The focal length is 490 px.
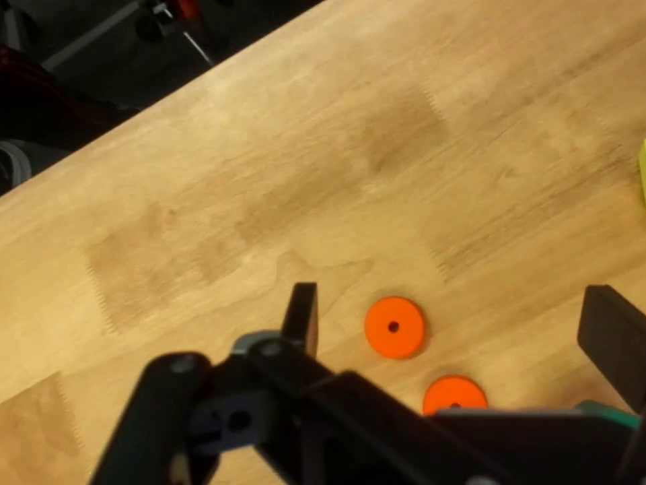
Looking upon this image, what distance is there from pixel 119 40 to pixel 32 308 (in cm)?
115.8

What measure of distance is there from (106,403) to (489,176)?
0.30 meters

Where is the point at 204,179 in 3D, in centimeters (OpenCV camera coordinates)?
(-8.5, -4.5, 36.1)

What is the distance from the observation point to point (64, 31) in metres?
1.38

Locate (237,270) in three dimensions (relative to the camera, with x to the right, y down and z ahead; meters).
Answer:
(-0.058, 0.019, 0.341)

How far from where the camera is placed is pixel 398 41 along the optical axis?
1.129 ft

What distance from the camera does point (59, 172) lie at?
0.39m

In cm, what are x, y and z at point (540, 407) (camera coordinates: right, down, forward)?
(12.5, 9.5, 27.5)

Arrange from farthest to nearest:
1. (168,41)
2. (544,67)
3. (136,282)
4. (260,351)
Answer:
1. (168,41)
2. (136,282)
3. (544,67)
4. (260,351)

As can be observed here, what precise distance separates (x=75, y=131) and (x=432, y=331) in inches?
34.55

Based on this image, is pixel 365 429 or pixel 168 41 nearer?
pixel 365 429

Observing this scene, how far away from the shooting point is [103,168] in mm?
385

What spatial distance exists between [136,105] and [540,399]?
1.24 metres

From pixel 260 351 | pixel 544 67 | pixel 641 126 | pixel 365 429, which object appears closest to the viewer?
pixel 365 429

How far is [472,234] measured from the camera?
1.000ft

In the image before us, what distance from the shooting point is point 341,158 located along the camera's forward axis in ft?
1.11

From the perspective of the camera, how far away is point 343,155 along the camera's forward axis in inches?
13.30

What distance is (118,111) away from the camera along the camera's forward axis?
1094 millimetres

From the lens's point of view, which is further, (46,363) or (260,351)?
(46,363)

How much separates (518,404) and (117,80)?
1.31 m

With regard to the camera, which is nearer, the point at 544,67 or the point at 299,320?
the point at 299,320

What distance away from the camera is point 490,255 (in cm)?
29.9

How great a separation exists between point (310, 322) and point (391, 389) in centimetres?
18.5
